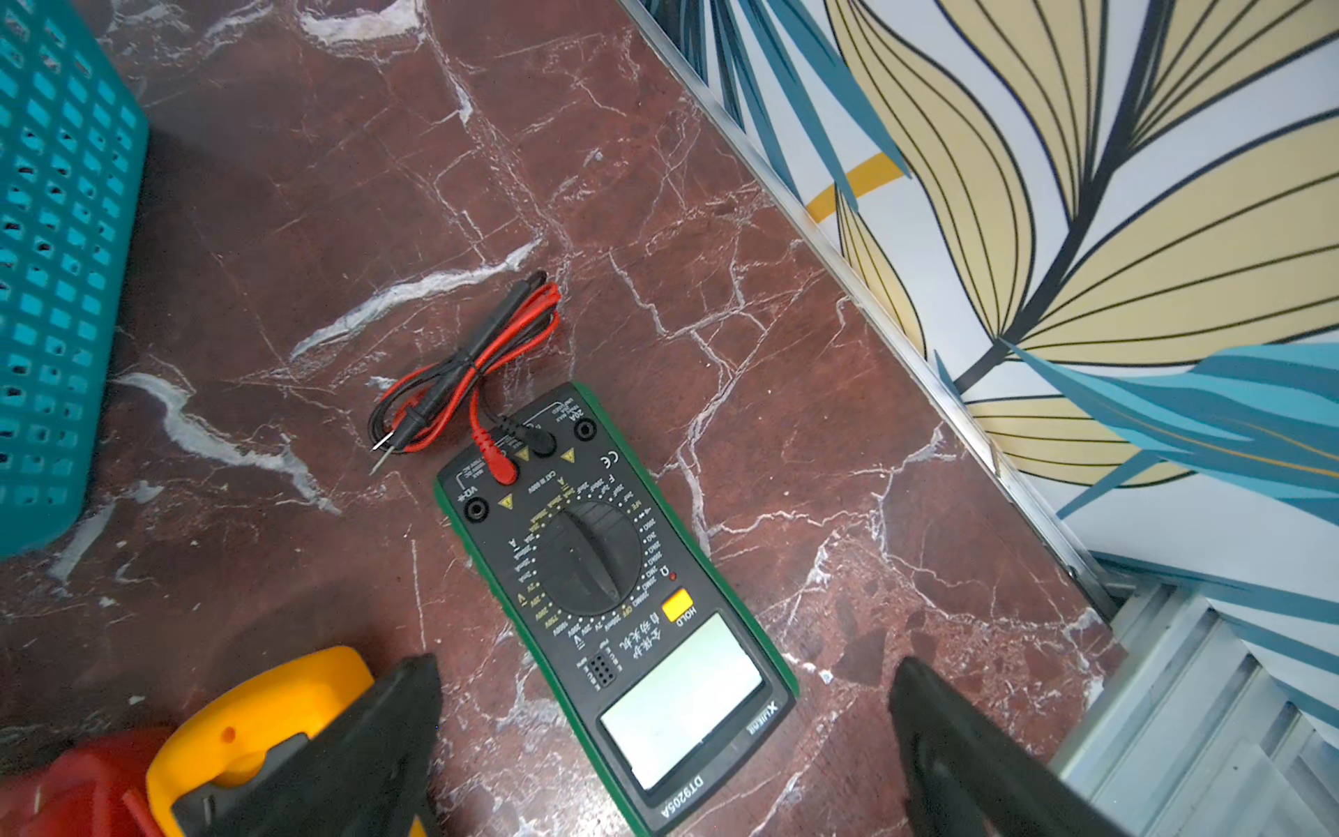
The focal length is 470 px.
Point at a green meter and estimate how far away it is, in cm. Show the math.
Position in the image: (671, 681)
Endpoints: (536, 661), (697, 547)
Size in pixels = sqrt((697 - 536)^2 + (661 - 547)^2) = 197 px
True size ≈ 8.0 cm
Depth = focal length * true size / size in pixels = 470 * 8.0 / 197 = 19.1 cm
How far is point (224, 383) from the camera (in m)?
0.220
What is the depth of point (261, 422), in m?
0.219
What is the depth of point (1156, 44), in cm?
15.5
